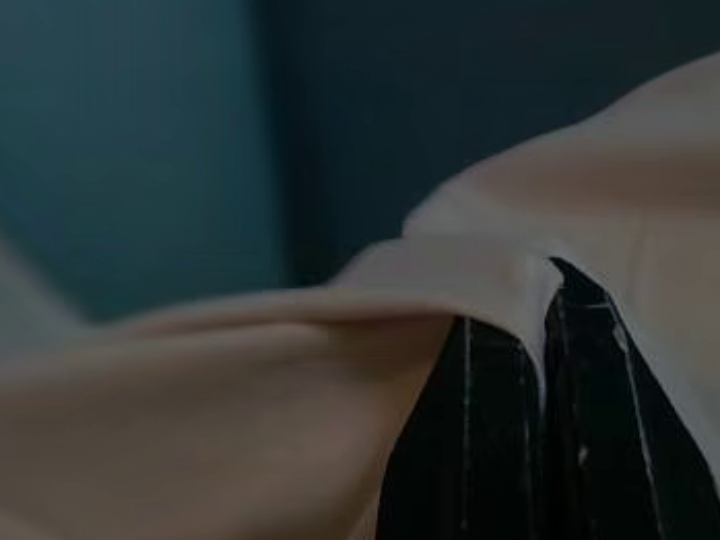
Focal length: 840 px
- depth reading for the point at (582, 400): 7.9 cm
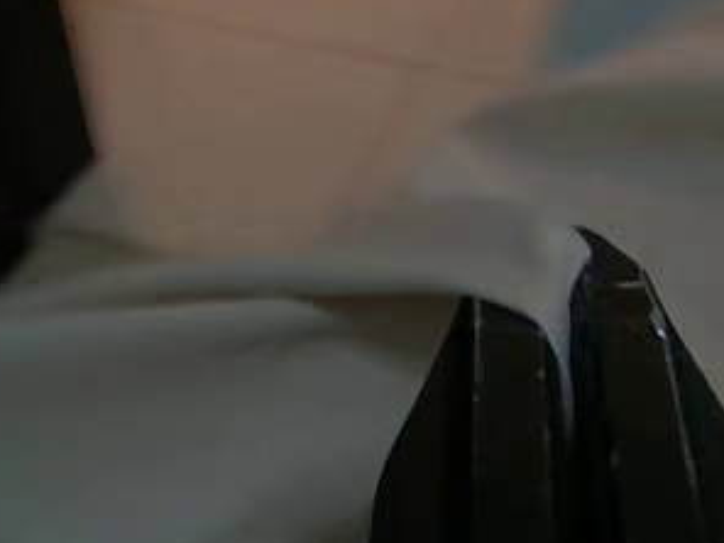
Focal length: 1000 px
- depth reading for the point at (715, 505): 7.0 cm
